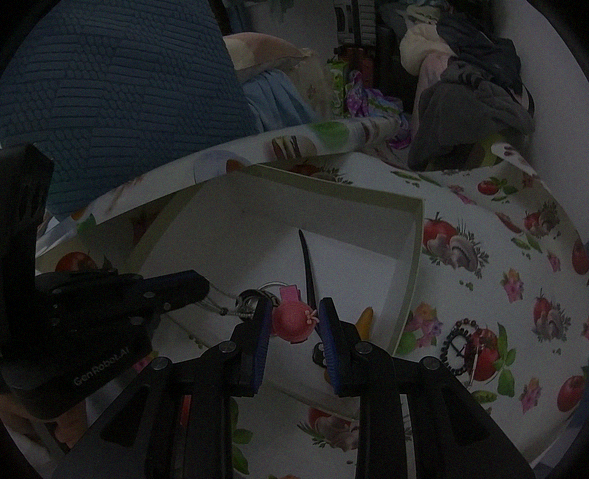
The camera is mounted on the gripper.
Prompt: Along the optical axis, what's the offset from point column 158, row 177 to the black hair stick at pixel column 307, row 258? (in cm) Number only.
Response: 9.3

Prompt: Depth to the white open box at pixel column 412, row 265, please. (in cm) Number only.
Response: 15.4

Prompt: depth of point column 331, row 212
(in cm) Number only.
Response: 23.6

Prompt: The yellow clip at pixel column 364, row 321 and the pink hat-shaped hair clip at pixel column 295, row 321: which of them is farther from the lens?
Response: yellow clip

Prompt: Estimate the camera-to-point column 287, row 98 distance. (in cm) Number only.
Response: 44.0

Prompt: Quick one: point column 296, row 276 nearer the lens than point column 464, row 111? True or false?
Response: true

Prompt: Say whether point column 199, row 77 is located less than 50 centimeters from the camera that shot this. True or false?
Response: true

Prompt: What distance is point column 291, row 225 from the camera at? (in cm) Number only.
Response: 30.5

